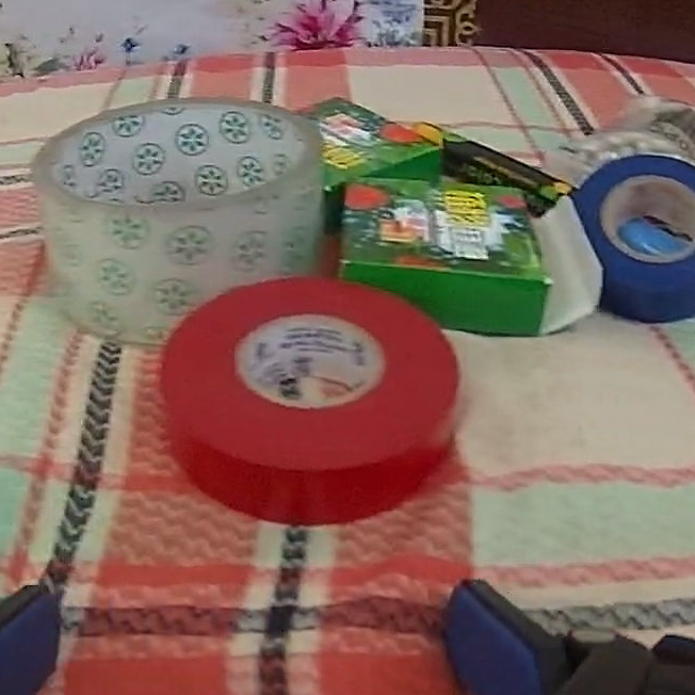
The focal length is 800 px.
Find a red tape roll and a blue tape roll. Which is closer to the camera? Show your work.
Red tape roll: pixel (307, 394), depth: about 18.2 cm
Blue tape roll: pixel (644, 284), depth: about 21.7 cm
Compare the depths: 18.2 < 21.7
Closer: red tape roll
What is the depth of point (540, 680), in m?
0.101
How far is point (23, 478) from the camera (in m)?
0.186
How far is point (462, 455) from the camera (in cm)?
18.7
